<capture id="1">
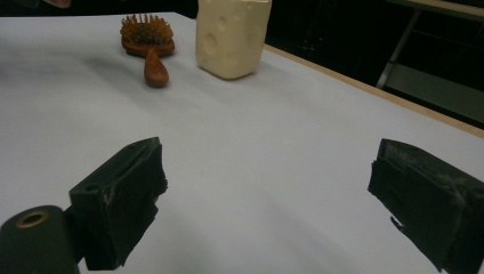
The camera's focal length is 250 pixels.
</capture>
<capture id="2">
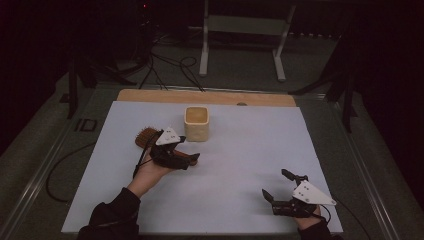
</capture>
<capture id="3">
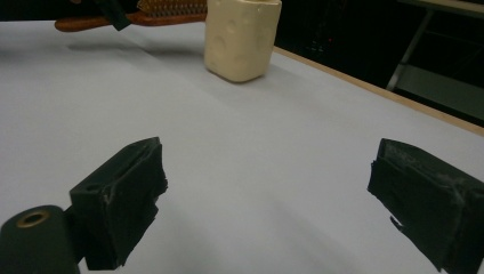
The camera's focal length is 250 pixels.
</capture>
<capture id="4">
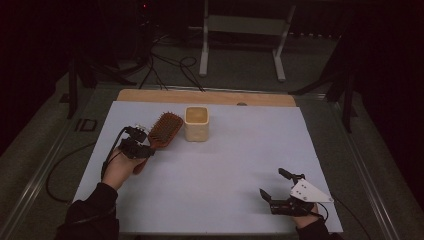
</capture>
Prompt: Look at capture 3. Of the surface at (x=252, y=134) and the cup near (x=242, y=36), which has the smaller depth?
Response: The surface at (x=252, y=134)

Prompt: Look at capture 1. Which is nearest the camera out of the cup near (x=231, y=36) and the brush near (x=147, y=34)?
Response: The cup

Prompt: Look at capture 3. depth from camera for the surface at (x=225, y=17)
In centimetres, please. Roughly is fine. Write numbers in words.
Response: Thirty-two centimetres

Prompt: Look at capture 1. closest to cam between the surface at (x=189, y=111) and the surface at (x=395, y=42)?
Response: The surface at (x=189, y=111)

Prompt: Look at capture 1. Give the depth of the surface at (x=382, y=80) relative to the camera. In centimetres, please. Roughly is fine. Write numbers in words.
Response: One hundred fifty-seven centimetres

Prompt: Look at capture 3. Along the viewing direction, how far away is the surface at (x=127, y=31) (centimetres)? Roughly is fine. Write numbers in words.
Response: Fifty centimetres

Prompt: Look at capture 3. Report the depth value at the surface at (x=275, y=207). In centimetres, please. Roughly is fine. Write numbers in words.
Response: Nineteen centimetres

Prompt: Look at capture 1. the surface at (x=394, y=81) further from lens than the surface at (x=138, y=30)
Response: Yes

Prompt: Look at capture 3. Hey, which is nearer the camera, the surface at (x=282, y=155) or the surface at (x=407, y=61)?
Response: The surface at (x=282, y=155)

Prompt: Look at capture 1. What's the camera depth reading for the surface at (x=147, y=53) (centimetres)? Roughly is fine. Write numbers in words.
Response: Thirty-seven centimetres

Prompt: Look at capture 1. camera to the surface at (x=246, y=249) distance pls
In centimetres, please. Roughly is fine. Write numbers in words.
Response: Sixteen centimetres

